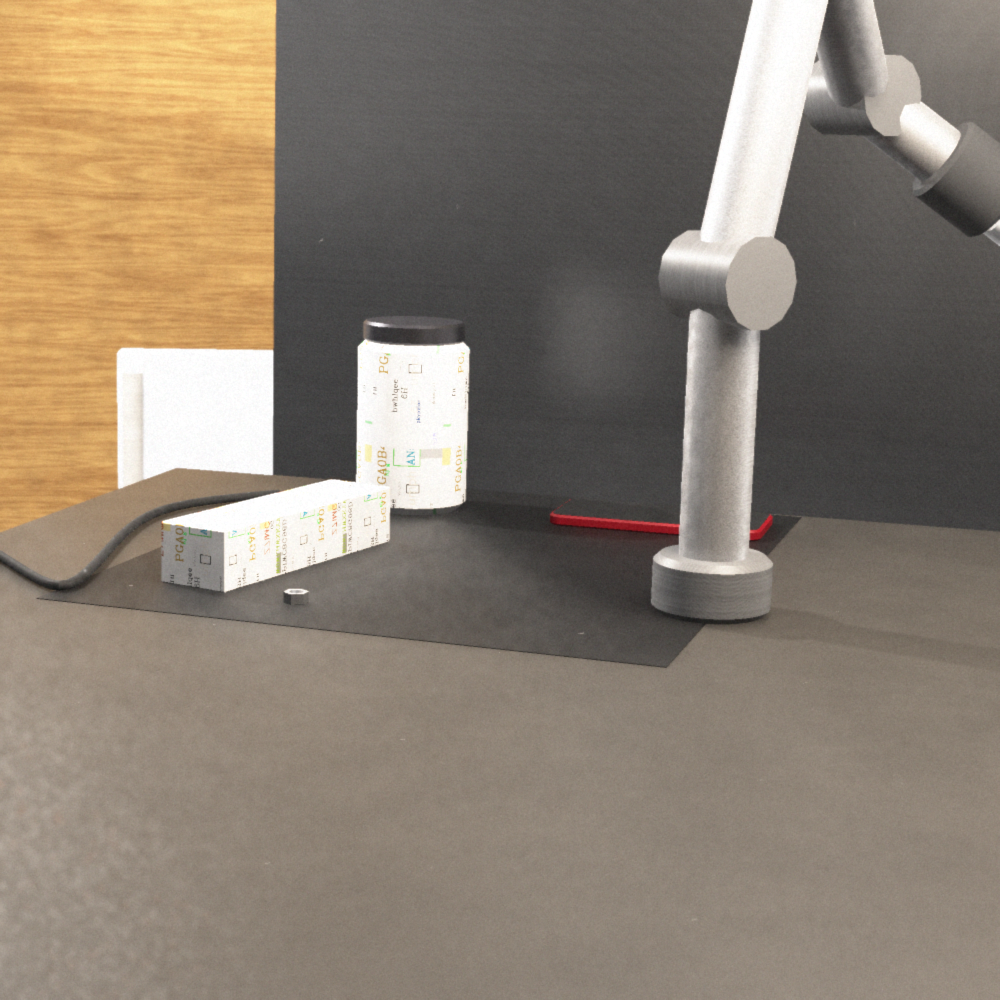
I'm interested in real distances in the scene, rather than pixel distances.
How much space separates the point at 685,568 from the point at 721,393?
10.4 centimetres

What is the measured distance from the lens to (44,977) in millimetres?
660

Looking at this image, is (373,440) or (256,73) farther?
(256,73)

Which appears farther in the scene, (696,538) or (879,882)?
(696,538)

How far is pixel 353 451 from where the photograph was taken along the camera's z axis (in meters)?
1.85

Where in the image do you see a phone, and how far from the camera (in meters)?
(636, 517), 1.431 meters

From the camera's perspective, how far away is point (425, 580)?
1.25 metres

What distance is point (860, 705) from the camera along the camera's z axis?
39.54 inches

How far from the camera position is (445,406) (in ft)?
4.74

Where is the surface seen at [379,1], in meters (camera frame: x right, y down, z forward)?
(-0.108, -0.445, 1.766)

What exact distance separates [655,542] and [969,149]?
1.122 feet

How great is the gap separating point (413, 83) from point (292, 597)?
73.7cm

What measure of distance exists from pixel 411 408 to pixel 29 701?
0.52m

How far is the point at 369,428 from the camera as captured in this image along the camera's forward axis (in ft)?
4.77

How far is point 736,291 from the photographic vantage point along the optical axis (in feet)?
3.68

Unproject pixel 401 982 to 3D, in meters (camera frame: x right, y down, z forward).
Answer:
(-0.033, 0.162, 0.664)

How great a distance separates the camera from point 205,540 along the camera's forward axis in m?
1.20

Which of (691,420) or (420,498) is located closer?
(691,420)
